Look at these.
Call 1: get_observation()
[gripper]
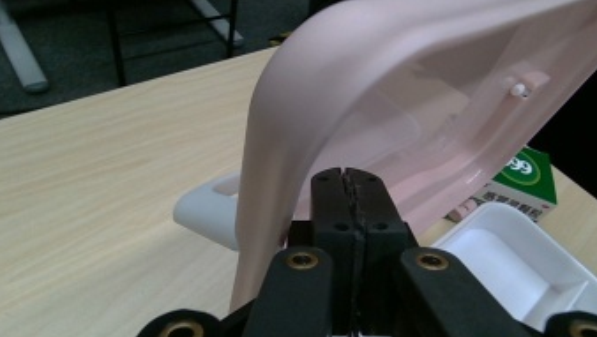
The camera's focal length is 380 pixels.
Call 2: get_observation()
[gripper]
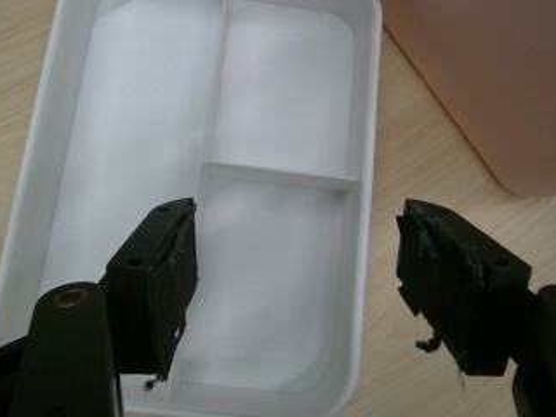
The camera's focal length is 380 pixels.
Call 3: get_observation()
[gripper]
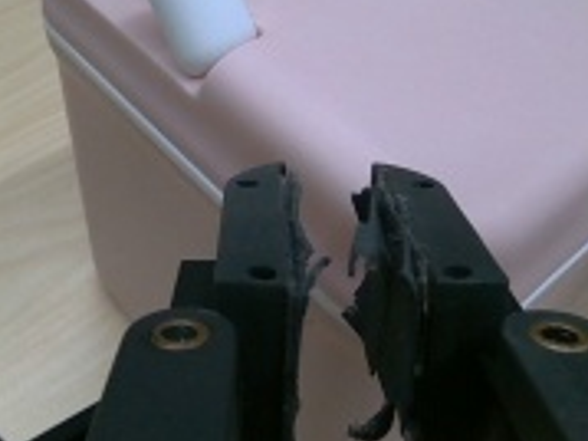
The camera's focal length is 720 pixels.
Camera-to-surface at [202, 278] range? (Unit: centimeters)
9
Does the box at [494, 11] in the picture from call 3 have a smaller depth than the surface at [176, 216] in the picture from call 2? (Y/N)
N
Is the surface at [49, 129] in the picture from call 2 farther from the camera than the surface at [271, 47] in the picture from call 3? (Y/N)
Y
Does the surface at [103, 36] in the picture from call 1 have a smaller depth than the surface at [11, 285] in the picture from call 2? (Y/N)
N
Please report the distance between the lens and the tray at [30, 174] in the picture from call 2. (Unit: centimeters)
16
